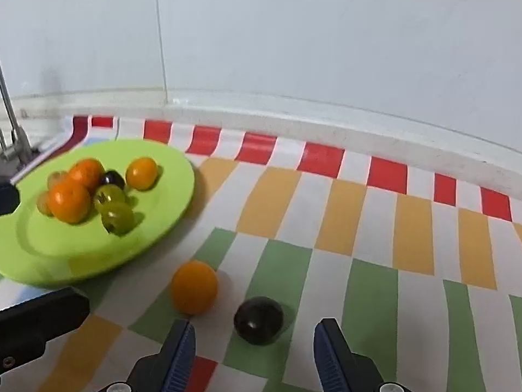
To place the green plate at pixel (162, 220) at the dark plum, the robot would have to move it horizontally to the right in the image.
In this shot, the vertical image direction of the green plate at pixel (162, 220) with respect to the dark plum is up.
